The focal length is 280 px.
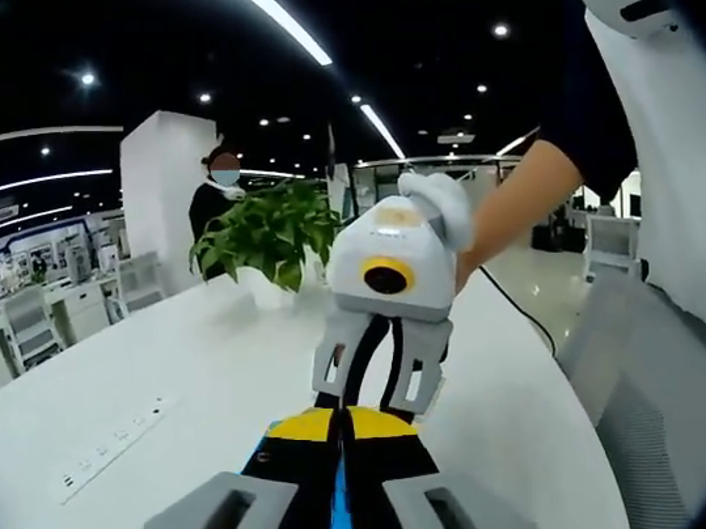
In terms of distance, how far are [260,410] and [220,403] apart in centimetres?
6.8

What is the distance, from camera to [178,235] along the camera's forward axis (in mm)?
2703

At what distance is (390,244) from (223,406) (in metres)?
0.34

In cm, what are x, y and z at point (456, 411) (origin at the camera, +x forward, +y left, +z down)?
(28.4, -12.8, 17.5)

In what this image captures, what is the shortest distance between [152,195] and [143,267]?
3.463 feet

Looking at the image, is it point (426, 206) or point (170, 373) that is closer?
point (426, 206)

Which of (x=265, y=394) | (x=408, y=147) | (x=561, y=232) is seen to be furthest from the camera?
(x=408, y=147)

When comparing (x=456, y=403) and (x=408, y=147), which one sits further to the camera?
(x=408, y=147)

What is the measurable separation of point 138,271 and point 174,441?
2.46 meters

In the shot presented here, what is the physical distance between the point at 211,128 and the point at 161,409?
396.7cm

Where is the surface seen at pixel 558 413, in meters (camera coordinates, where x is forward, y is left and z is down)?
(0.231, -0.256, 0.174)

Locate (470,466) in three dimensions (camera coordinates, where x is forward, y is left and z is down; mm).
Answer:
(199, -120, 195)

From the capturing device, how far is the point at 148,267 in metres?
2.09

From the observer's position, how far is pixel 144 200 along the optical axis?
256.0cm

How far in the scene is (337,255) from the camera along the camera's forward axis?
0.482ft

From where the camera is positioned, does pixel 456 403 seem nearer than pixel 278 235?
Yes

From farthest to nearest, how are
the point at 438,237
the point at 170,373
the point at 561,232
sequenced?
the point at 561,232 > the point at 170,373 > the point at 438,237

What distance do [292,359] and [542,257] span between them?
215.10 inches

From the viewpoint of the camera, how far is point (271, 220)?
61.6 centimetres

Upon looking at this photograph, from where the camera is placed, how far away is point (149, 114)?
99.24 inches

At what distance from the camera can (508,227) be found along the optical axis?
229 mm

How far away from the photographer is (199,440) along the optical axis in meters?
0.25

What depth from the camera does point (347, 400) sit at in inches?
6.04
